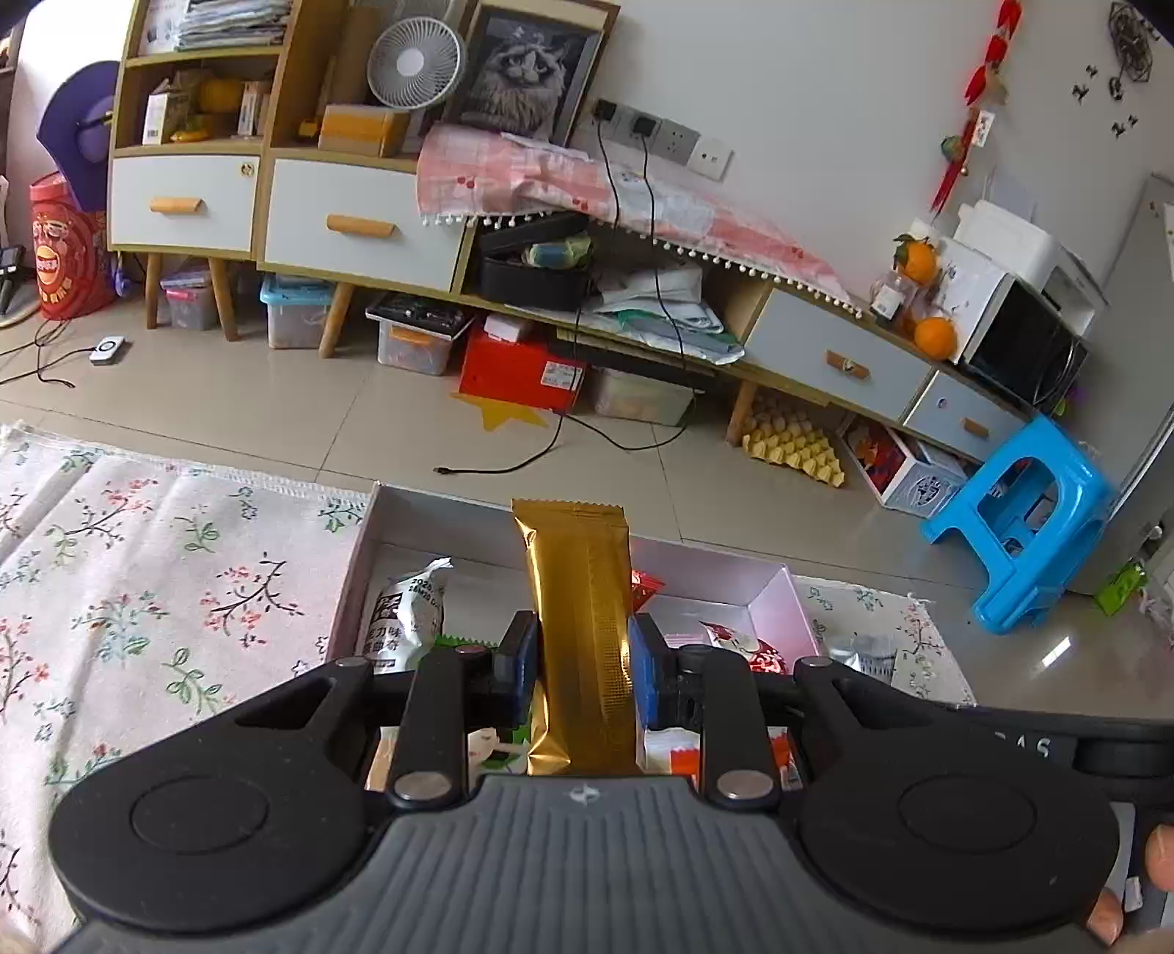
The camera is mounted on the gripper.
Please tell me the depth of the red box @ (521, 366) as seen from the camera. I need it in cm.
100.2 cm.

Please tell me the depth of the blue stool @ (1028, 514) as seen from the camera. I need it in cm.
122.0 cm.

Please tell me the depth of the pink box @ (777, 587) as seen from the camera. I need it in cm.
33.3 cm.

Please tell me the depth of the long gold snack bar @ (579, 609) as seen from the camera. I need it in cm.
15.7 cm.

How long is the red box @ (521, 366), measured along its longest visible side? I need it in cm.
It comes to about 22.6 cm.

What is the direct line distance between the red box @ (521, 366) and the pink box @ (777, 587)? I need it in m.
That's roughly 0.772 m.

